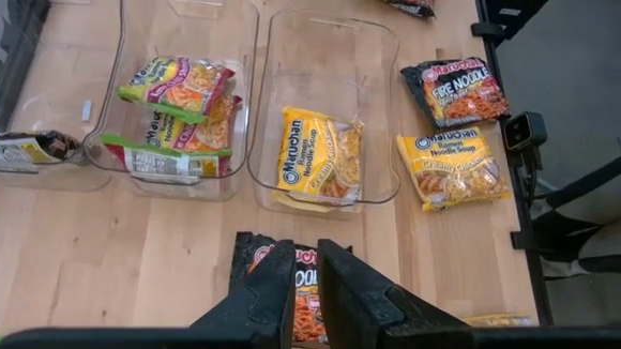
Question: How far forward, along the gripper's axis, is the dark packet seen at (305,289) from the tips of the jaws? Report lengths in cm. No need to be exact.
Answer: I'd say 24 centimeters.

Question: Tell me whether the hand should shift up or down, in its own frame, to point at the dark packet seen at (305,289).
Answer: Move the gripper down.

